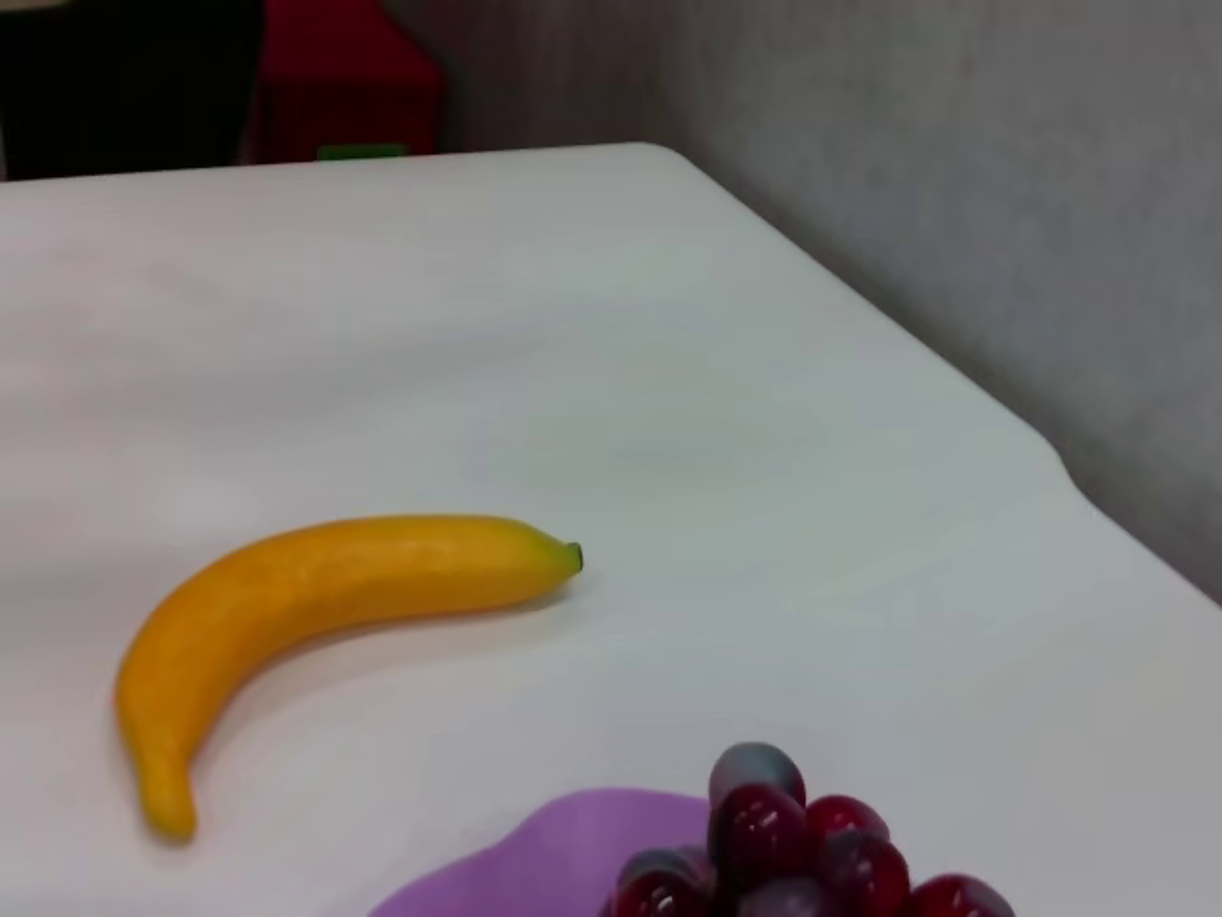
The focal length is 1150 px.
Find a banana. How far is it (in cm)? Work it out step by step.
Position in the image: (316, 581)
Endpoints: (129, 750), (471, 516)
Span in the image = √((471 − 129)² + (750 − 516)²) = 414 px
Real span ≈ 15.1 cm
Depth = focal length × real span / span in the image = 1150 × 15.1 / 414 = 41.9 cm
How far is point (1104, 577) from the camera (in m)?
0.599
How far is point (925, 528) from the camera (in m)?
0.597
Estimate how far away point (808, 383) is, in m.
0.686
